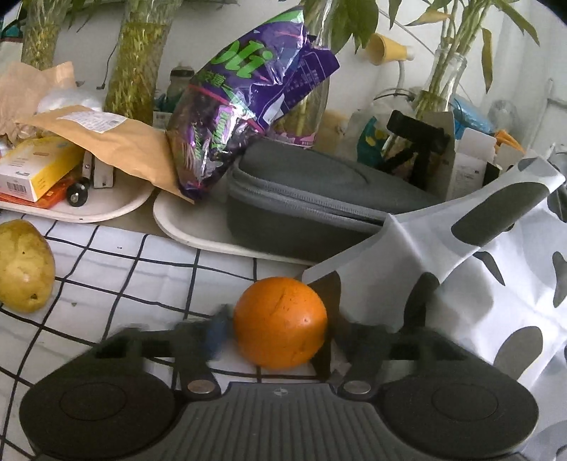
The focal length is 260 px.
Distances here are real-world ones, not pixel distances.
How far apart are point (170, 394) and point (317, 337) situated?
81 millimetres

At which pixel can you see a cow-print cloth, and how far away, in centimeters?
[489, 270], 11.6 centimeters

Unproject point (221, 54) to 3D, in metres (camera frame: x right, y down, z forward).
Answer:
(-0.056, -0.182, 0.199)

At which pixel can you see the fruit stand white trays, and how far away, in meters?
(198, 231), 0.208 meters

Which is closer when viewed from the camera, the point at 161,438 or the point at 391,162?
the point at 161,438

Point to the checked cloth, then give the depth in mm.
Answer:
(117,262), 169 mm

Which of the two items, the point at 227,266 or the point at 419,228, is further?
the point at 227,266

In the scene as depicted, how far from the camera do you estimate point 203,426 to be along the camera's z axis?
0.042 m

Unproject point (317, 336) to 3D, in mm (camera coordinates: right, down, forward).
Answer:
(17, 42, 118)

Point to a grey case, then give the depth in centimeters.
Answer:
(312, 206), 17.3 centimeters

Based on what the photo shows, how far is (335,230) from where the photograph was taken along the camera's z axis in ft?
0.582

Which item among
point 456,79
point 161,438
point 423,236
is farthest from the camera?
point 456,79

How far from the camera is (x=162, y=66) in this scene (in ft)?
2.034

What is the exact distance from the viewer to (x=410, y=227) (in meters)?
0.152

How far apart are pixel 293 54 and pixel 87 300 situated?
0.885ft

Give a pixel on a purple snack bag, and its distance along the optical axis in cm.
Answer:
[245,92], 21.2 cm

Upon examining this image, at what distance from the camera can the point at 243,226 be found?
18.8 cm

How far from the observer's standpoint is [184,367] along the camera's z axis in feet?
0.210

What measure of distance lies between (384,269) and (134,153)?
22.0cm

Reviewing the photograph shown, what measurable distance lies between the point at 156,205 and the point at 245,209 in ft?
0.308

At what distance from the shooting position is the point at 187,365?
0.065 meters

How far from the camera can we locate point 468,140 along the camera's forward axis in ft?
0.779

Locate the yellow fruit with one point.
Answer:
(23,266)
